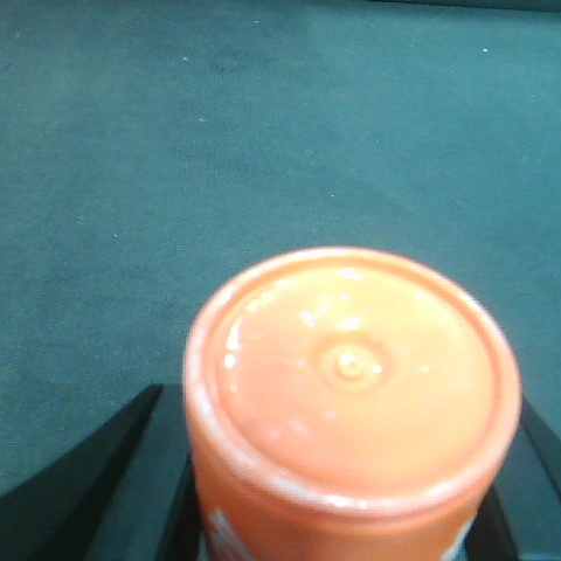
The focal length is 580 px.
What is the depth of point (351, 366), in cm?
8.5
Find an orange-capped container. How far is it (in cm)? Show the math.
Position in the image: (352, 385)
Opposite edges: (186, 404), (519, 404)
Size in the image = 519 − 186 = 333 px
True size ≈ 4.6 cm
Distance = focal length × true size ÷ size in the image = 580 × 4.6 ÷ 333 = 8.0 cm
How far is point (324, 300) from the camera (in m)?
0.093
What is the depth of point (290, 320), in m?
0.090
